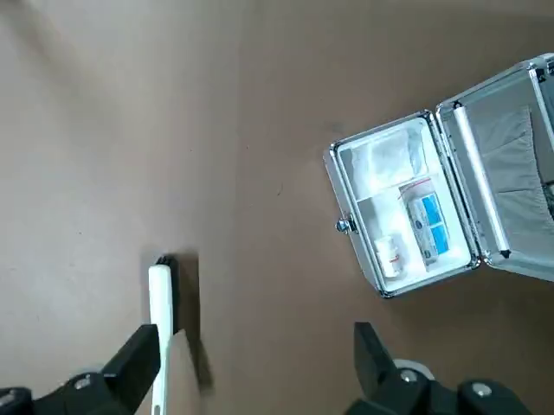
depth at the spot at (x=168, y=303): 23 inches
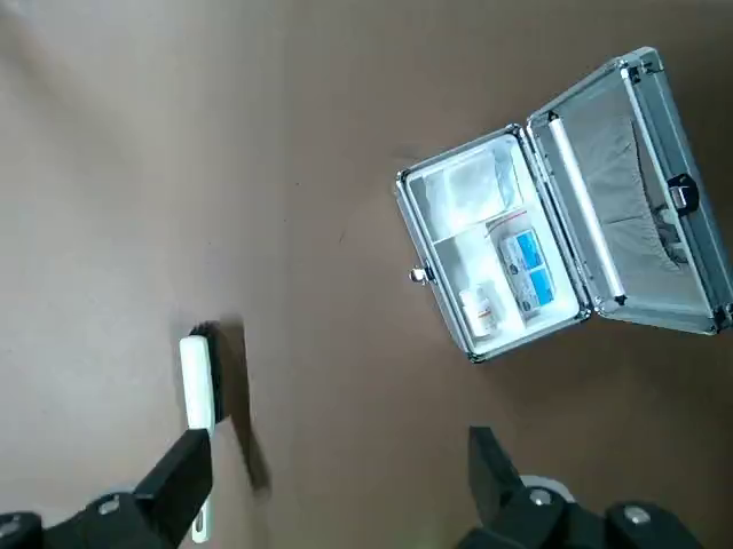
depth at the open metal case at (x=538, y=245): 22 inches
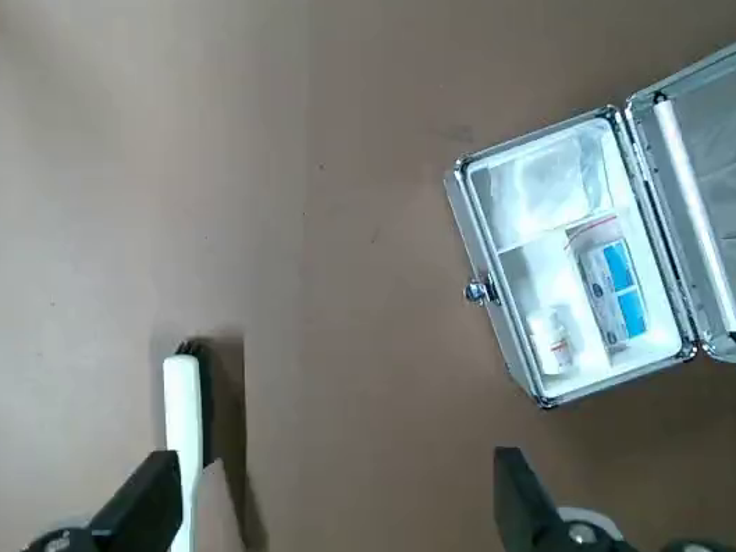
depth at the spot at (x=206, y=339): 25 inches
